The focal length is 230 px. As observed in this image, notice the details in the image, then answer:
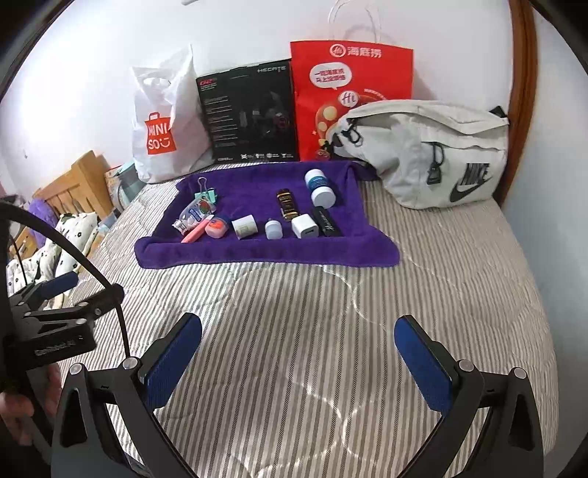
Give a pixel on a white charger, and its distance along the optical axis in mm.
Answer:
[305, 225], 305 mm

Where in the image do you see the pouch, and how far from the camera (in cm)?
(433,146), 27.0 cm

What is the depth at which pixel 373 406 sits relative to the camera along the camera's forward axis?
176 millimetres

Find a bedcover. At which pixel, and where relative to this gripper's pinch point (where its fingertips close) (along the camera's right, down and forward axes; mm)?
(330, 331), offset (34, 53, 107)

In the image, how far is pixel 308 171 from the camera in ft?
1.355

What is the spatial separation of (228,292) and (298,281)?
93 millimetres

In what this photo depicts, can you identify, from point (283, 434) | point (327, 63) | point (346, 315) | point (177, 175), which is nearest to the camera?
point (283, 434)

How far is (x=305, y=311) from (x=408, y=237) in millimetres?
194

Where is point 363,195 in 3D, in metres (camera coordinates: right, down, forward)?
(0.118, -0.100, 0.392)

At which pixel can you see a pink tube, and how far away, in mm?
(196, 231), 338 mm

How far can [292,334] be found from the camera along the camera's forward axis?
0.778ft

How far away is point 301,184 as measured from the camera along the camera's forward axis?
0.413m

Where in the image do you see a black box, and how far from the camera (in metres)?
(250, 114), 0.412 metres

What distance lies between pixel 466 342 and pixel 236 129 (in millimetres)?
568

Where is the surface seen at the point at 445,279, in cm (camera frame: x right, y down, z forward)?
(20.2, 4.1, 26.2)

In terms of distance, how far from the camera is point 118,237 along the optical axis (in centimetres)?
38.6

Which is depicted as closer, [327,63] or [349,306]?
[349,306]

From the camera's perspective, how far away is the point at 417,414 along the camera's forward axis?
160mm

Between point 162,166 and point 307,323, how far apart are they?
495 mm

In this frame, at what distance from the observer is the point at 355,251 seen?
0.275 meters

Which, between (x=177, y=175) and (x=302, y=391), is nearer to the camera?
(x=302, y=391)

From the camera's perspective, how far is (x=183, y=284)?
292 mm

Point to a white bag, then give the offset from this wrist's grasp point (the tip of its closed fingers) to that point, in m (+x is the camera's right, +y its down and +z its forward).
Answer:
(165, 125), offset (-0.292, -0.307, 0.245)
